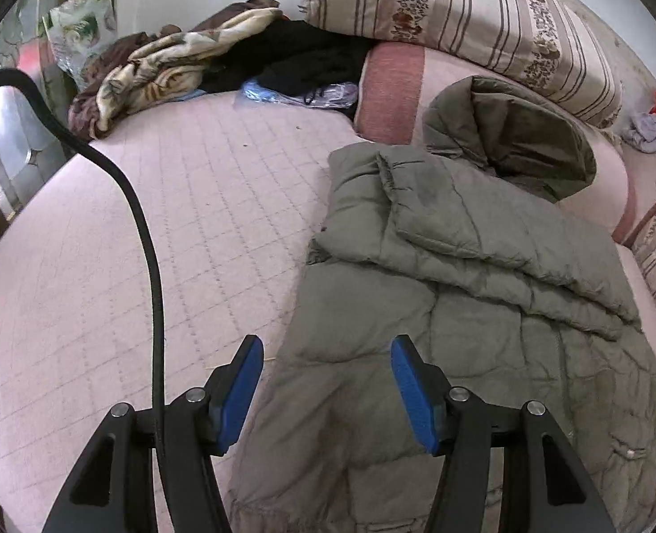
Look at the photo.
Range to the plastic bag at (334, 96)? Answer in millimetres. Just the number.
471

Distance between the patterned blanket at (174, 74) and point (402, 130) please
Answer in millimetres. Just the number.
480

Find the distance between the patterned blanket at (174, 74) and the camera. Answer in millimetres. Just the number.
397

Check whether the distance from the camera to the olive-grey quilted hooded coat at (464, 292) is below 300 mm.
Yes

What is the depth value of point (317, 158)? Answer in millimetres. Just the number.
370

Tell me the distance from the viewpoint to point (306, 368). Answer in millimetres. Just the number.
149

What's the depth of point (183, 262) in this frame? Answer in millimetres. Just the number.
228

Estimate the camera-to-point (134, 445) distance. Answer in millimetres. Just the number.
51

